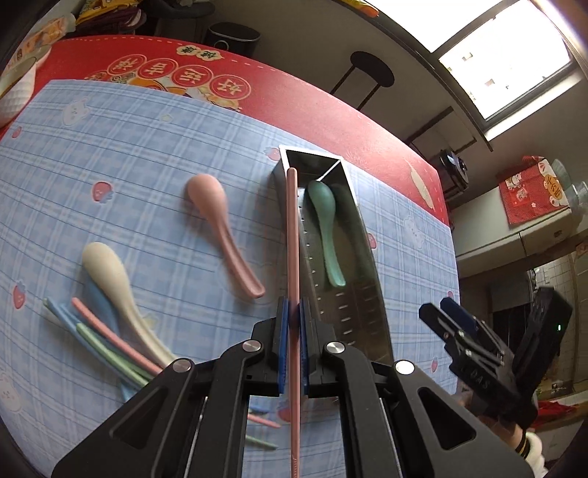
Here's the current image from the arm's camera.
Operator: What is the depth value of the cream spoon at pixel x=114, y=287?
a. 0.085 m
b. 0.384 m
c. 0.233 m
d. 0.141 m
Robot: d. 0.141 m
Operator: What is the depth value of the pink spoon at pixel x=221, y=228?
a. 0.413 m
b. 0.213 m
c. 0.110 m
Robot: b. 0.213 m
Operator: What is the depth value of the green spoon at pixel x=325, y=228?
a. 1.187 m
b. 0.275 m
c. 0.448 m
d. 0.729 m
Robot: b. 0.275 m
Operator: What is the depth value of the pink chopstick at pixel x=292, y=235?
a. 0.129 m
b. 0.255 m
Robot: a. 0.129 m
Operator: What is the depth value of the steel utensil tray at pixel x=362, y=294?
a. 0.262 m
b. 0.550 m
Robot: a. 0.262 m
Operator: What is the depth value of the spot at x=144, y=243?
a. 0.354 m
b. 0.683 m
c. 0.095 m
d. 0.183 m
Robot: d. 0.183 m
